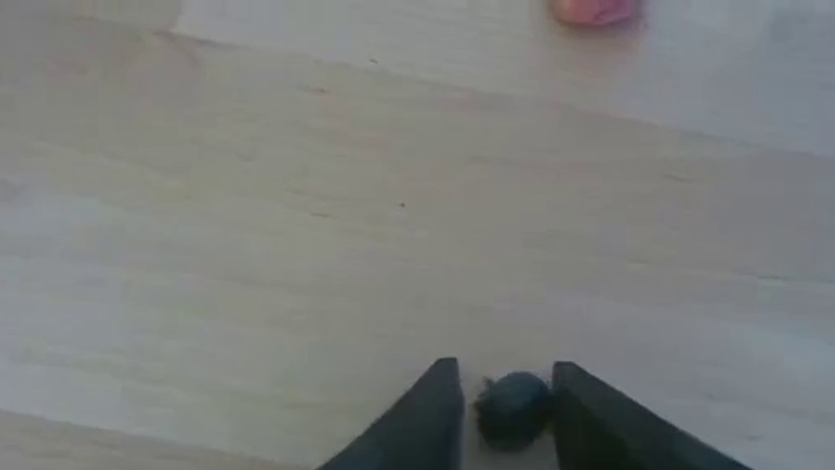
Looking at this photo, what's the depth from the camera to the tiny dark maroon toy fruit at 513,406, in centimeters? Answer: approx. 9.8 centimeters
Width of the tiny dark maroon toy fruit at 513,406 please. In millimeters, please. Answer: approx. 14 millimeters
